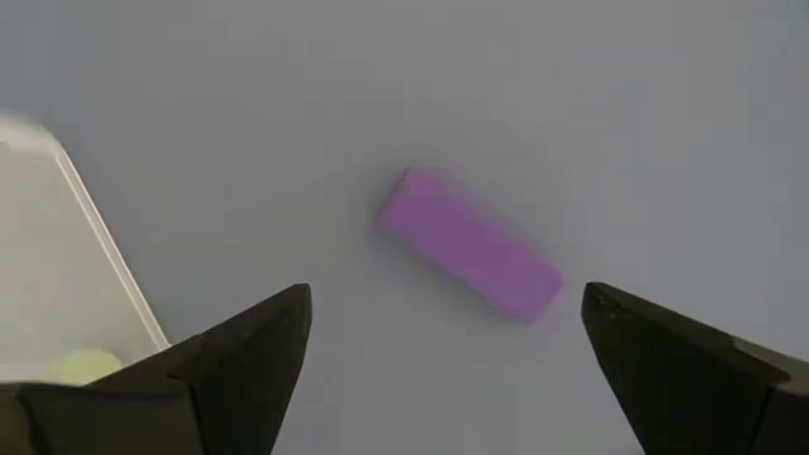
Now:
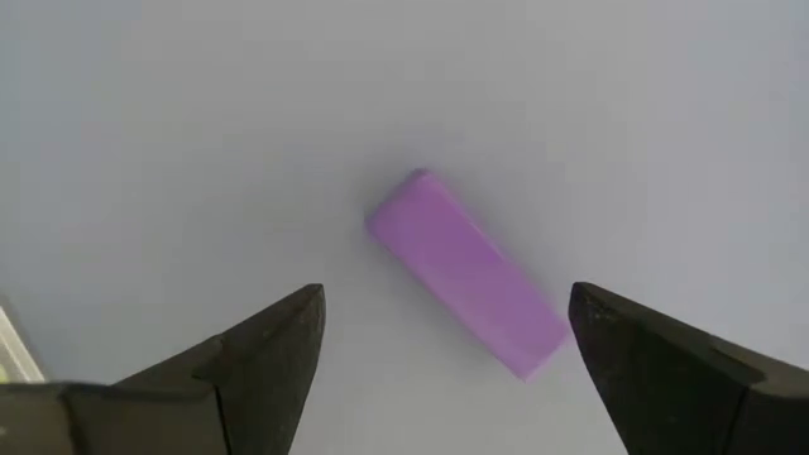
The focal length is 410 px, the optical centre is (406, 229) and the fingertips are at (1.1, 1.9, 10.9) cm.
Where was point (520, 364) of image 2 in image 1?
[522, 313]
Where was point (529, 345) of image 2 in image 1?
[530, 297]
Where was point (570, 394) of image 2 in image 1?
[575, 337]
